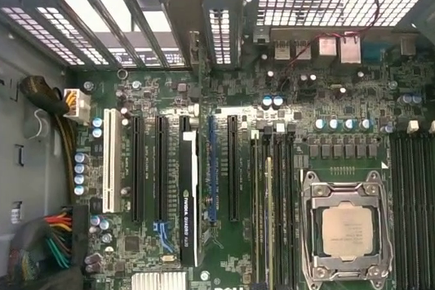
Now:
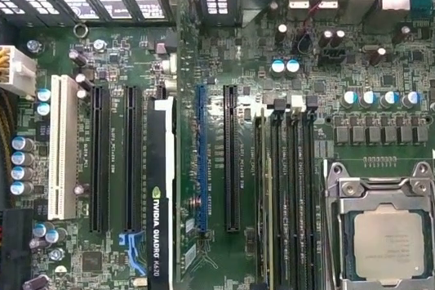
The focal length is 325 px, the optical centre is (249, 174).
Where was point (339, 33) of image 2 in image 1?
[311, 76]
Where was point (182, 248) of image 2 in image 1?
[202, 229]
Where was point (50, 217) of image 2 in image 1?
[104, 211]
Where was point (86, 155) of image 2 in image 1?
[127, 166]
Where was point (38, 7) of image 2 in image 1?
[93, 58]
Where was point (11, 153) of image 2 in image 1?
[73, 164]
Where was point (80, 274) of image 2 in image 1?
[123, 253]
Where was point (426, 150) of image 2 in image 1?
[376, 162]
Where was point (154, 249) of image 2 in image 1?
[184, 232]
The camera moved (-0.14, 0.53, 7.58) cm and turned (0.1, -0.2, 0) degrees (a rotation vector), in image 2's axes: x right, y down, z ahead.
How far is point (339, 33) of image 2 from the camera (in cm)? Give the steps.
In image 1: (311, 76)
Lens distortion: small
Corrected for the turn = (311, 76) rotated by (-0.1, 0.2, 0) degrees = (312, 77)
Parallax in y = 77 - 33 = 44 px
Pixels from centre = 77 - 174 = -97 px
Depth = (focal length · move down - pixels from centre · move ahead) / parallax = (325 · 0.53 - (-97) · 7.58) / 44 = (172.25 - (-735.26)) / 44 = 907.51 / 44 = 20.6 cm
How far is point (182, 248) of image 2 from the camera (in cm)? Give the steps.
In image 1: (202, 229)
Lens distortion: small
Corrected for the turn = (202, 229) rotated by (-0.1, 0.2, 0) degrees = (203, 230)
Parallax in x = 203 - 182 = 21 px
Pixels from centre = 203 - 249 = -46 px
Depth = (focal length · move right - pixels from centre · move ahead) / parallax = (325 · (-0.14) - (-46) · 7.58) / 21 = (-45.5 - (-348.68)) / 21 = 303.18 / 21 = 14.4 cm
